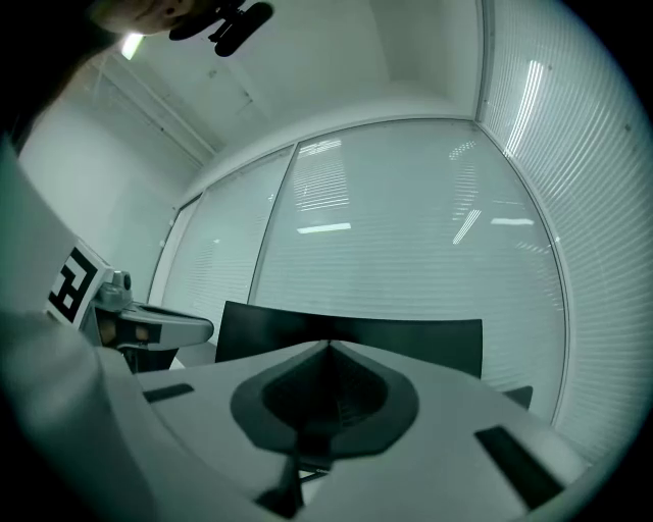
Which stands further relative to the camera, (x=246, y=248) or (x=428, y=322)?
(x=246, y=248)

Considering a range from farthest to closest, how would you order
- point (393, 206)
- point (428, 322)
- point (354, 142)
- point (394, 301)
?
point (354, 142) → point (393, 206) → point (394, 301) → point (428, 322)

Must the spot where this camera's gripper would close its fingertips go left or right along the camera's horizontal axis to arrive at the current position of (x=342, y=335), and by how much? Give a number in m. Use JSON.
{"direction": "right", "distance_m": 0.033}

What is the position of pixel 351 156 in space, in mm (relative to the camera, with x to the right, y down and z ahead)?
(120, -559, 711)

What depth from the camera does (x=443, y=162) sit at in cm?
51.6

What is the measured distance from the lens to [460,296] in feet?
1.183

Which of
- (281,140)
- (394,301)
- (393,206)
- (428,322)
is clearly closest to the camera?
(428,322)

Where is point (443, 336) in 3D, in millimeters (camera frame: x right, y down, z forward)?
(229, 148, 249)

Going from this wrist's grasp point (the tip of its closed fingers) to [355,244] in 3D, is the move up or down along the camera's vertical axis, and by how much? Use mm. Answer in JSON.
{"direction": "up", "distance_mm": 119}

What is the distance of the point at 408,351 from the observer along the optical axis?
0.253 metres

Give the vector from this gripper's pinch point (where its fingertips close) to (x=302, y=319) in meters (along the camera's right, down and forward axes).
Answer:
(-0.047, 0.065, 0.200)

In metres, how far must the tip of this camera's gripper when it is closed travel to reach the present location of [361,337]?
0.205

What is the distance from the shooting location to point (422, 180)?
1.716 feet

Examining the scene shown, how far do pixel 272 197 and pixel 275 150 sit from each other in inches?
21.94

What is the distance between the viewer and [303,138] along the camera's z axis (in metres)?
0.937

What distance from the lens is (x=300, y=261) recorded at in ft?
1.944

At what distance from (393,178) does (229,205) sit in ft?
3.637

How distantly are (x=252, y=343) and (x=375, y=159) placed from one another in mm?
858

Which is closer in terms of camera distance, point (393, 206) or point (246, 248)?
point (393, 206)

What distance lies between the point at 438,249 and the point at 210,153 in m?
3.453

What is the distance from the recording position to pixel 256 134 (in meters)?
1.461

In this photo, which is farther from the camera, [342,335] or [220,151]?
[220,151]

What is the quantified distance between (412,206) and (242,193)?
1.097 metres

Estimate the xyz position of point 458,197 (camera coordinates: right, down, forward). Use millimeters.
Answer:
(485, -246, 450)

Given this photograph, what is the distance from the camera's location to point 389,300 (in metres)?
0.434

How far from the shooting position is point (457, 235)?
16.34 inches

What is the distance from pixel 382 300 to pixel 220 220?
3.794 ft
